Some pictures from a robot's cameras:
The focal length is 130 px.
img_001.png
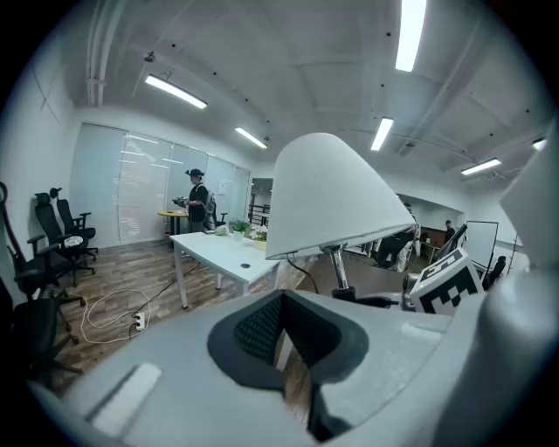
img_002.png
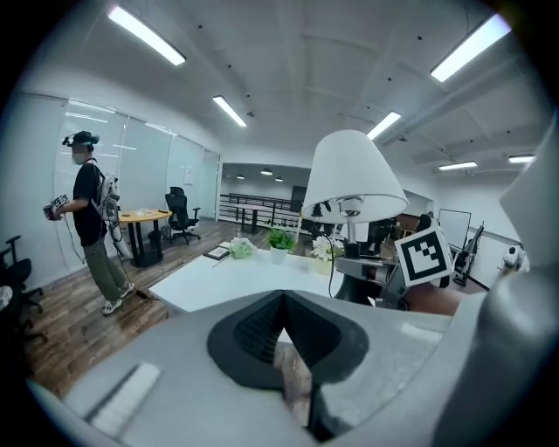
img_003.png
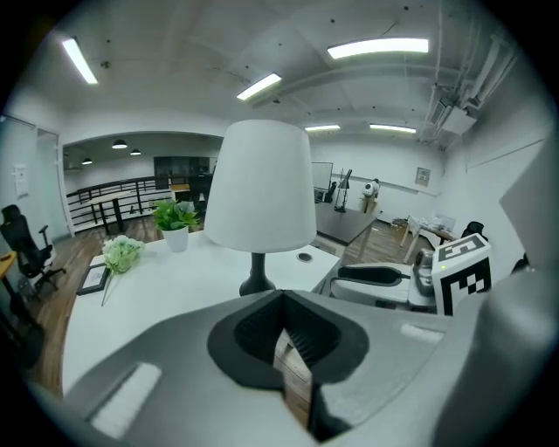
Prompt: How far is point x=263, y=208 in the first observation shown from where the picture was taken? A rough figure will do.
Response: Somewhere near 5.1 meters.

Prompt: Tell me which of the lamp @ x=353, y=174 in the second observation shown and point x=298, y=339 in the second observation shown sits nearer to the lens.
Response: That would be point x=298, y=339 in the second observation shown.

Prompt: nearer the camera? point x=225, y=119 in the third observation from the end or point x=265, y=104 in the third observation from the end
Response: The closer one is point x=265, y=104 in the third observation from the end.

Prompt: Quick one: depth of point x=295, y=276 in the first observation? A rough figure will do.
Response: About 2.1 meters from the camera.

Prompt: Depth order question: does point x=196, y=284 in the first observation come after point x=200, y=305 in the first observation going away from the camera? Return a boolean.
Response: true

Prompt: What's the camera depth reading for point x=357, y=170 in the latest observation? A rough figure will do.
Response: I'd estimate 4.2 meters.

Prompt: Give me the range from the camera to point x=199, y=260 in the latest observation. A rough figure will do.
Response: Approximately 0.4 meters.

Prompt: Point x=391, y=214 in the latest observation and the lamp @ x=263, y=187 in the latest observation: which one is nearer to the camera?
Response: The lamp @ x=263, y=187 in the latest observation is the nearer one.

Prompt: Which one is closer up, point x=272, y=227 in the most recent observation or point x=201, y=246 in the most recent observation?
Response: Point x=272, y=227 in the most recent observation is nearer the lens.

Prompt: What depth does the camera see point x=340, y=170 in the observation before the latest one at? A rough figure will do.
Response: It's 0.2 meters away.

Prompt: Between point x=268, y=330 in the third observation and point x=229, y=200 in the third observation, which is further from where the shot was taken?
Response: I think point x=229, y=200 in the third observation.

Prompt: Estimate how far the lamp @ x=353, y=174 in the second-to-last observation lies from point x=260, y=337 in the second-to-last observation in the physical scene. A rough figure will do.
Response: ~0.2 meters

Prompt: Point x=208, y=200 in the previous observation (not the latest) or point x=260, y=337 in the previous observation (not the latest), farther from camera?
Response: Point x=208, y=200 in the previous observation (not the latest) is more distant.

